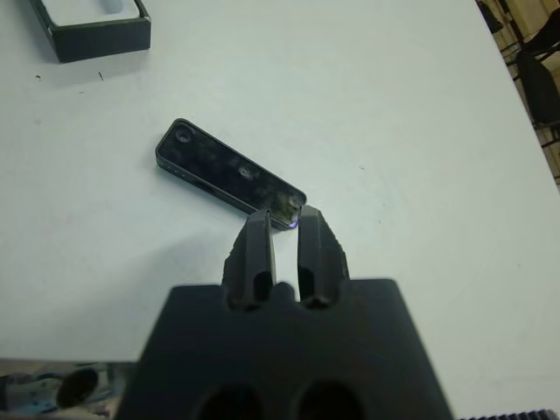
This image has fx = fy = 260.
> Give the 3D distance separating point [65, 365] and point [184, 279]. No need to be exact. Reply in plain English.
Close to 60 millimetres.
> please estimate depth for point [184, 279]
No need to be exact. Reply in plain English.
That's 142 millimetres.
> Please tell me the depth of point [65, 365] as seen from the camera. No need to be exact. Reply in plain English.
Depth: 112 millimetres.
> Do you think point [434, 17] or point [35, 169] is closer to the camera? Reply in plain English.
Point [35, 169] is in front.
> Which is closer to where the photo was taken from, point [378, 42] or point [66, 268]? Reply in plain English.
Point [66, 268] is the nearer one.
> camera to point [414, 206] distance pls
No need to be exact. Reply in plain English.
It's roughly 244 millimetres from the lens.
